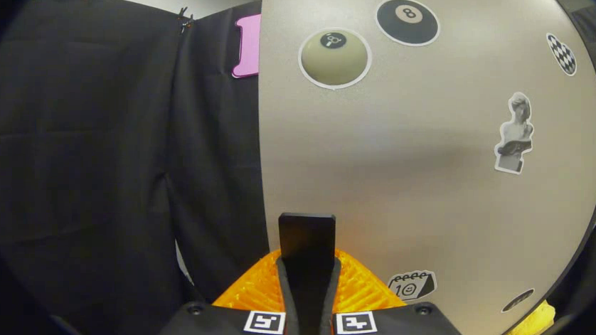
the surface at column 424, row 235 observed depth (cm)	13.3
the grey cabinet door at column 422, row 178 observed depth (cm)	12.8
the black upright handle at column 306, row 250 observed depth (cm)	11.6
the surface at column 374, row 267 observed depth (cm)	14.5
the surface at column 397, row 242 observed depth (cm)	13.9
